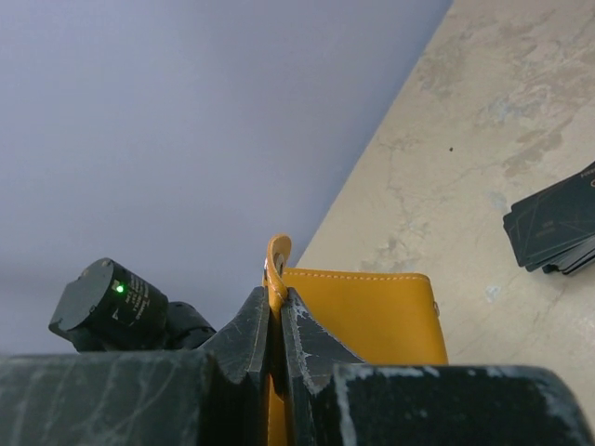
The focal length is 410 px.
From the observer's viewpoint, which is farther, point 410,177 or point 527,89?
point 410,177

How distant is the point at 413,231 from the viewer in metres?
0.49

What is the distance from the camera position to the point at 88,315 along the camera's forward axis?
24.9 cm

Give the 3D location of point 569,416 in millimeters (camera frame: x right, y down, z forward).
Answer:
(21, 15, 31)

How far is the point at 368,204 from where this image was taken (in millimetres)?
586

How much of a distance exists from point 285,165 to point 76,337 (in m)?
0.46

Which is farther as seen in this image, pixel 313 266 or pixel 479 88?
pixel 313 266

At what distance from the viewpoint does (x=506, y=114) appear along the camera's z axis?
446 mm

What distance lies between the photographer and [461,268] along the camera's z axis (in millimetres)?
410

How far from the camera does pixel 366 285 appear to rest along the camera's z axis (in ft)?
0.58

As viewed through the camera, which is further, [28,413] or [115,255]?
[115,255]

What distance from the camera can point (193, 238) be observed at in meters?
0.65

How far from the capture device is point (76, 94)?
534 mm

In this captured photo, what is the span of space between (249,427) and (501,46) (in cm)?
56.6

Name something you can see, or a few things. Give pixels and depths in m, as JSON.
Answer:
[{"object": "black stack marked VIP", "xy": [587, 209], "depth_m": 0.300}]

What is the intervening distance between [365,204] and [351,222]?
0.111 ft

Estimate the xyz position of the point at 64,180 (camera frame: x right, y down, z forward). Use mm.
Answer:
(-333, -60, 562)

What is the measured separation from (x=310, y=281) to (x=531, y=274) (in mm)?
263
